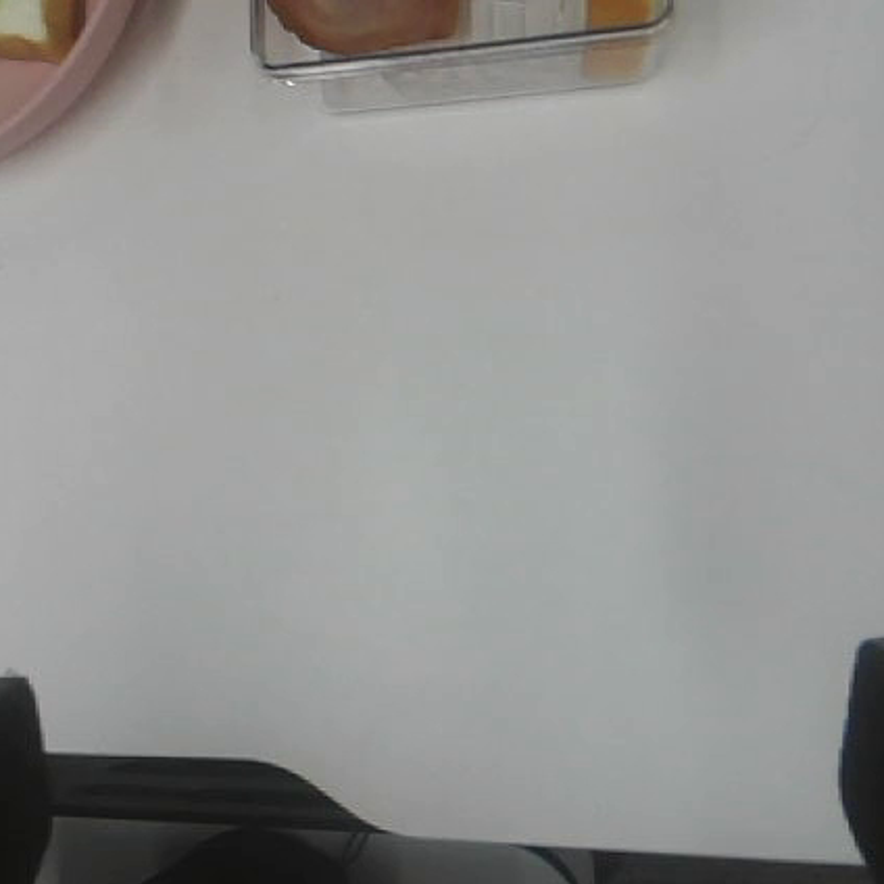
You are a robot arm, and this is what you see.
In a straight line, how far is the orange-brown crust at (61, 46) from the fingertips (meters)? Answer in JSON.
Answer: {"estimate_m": 0.355}
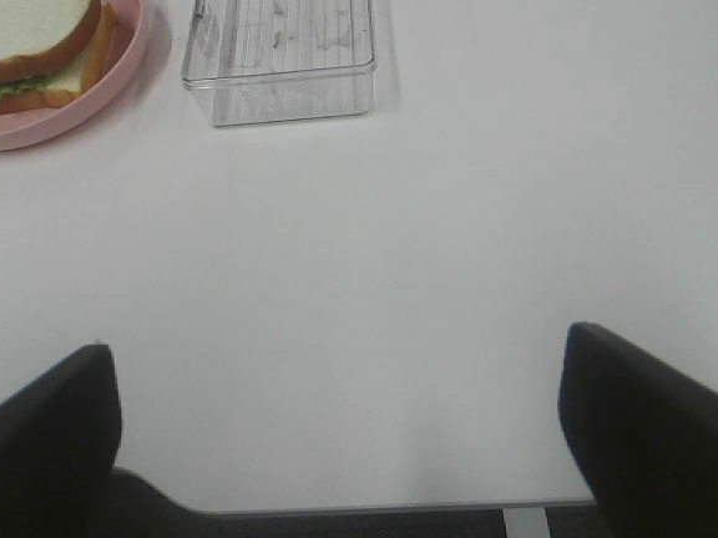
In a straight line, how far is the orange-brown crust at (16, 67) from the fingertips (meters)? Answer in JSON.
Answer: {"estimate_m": 0.422}
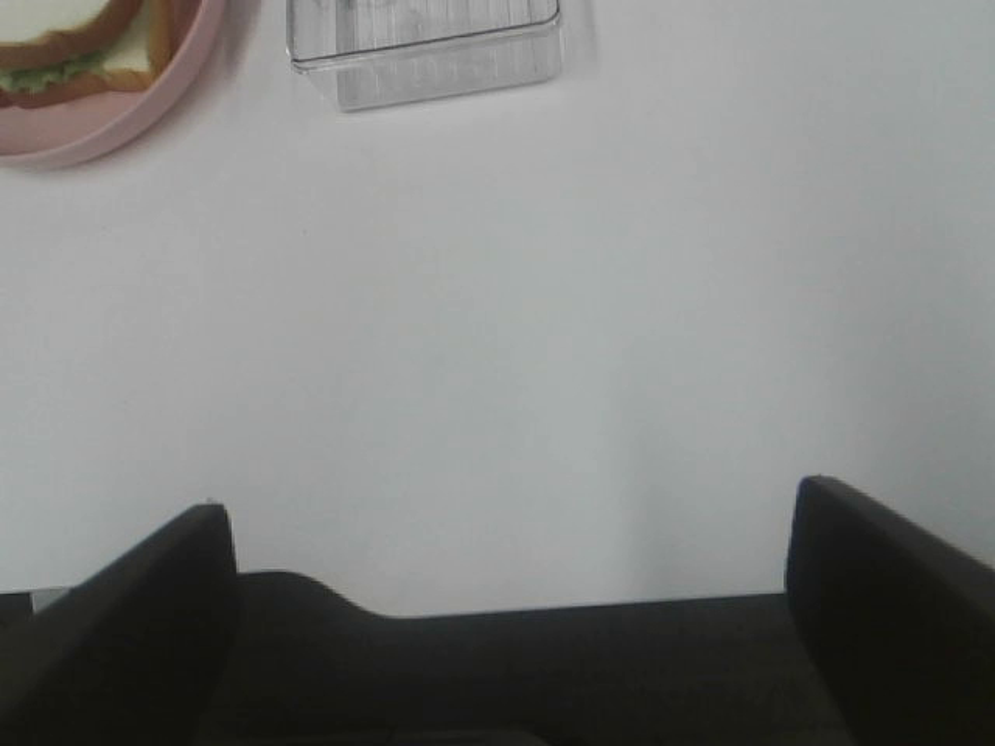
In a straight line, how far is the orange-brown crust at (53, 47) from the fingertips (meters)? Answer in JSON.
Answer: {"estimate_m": 0.406}
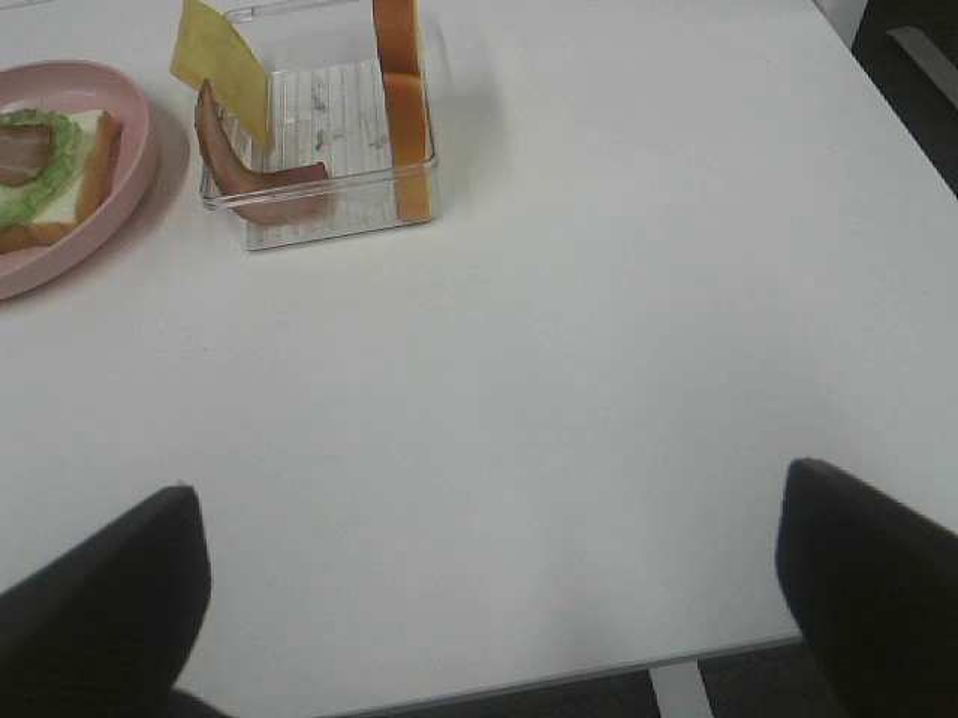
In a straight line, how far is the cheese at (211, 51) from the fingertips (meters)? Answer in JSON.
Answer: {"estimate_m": 0.434}
